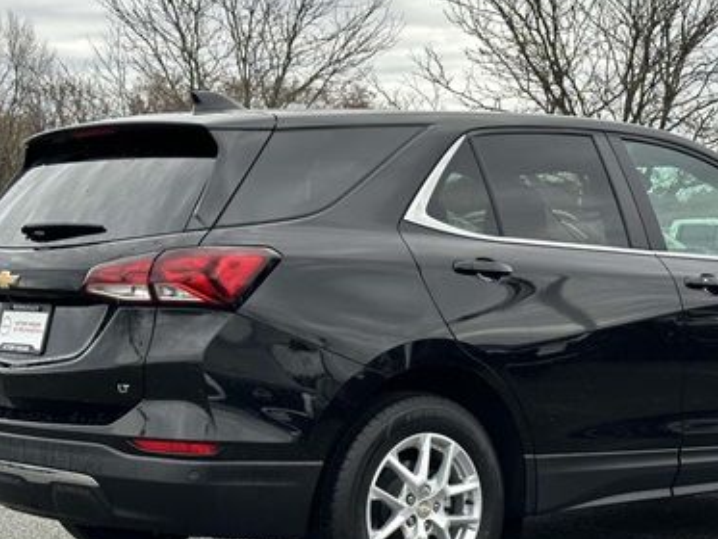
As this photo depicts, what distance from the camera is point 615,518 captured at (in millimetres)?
6310

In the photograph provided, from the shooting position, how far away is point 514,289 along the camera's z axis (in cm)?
481

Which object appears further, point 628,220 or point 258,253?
point 628,220

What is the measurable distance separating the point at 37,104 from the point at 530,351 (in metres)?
34.8

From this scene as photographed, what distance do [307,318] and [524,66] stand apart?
18176 mm

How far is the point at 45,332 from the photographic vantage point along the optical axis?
456 centimetres

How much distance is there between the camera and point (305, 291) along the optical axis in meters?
4.37

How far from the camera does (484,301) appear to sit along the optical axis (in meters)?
4.72

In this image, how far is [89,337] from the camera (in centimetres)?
440

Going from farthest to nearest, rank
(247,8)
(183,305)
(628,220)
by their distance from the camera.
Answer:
1. (247,8)
2. (628,220)
3. (183,305)

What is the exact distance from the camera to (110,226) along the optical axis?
459cm

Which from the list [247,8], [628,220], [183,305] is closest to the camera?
[183,305]

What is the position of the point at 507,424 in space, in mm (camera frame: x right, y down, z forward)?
(507, 531, 4803)

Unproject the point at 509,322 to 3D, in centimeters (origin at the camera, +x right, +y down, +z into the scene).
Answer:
(51, 18, 476)

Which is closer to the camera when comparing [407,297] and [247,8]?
[407,297]

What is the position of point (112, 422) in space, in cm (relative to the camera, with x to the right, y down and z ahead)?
(-75, 47, 433)

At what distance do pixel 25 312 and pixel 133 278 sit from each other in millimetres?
536

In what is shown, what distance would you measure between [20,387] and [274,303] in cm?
91

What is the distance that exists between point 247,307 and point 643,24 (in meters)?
18.5

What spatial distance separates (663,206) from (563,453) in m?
1.14

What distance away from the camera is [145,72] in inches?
1027

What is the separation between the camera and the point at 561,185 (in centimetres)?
519
